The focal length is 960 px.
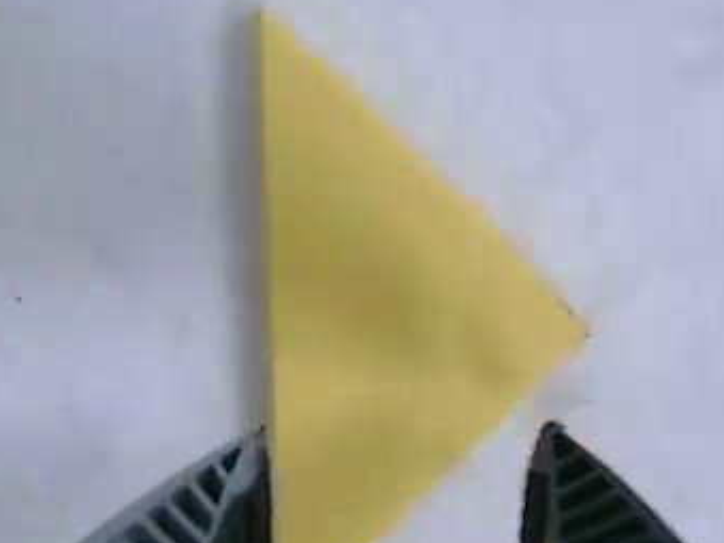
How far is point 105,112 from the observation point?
146 millimetres

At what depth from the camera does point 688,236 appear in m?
0.150

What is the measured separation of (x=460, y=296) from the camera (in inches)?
5.81

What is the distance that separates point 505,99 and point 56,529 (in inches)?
4.01

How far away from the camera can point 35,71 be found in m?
0.145

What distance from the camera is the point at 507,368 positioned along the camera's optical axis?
152 mm

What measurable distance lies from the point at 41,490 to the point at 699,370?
10.9cm

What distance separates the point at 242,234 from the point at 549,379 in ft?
0.177

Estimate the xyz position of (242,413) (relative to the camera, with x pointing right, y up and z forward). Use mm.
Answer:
(-20, -23, 156)

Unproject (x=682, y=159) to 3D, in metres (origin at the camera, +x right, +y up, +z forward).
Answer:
(0.048, 0.017, 0.148)

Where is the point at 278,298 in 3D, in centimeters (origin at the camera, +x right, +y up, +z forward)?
(-1.3, -0.4, 15.0)

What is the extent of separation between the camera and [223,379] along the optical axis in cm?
15.5

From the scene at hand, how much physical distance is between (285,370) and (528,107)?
0.180 feet

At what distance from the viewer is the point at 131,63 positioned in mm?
145

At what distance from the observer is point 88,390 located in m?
0.156

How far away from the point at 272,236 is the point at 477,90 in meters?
0.038

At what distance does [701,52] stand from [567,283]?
0.127ft

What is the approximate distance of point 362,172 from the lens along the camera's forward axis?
0.478 ft
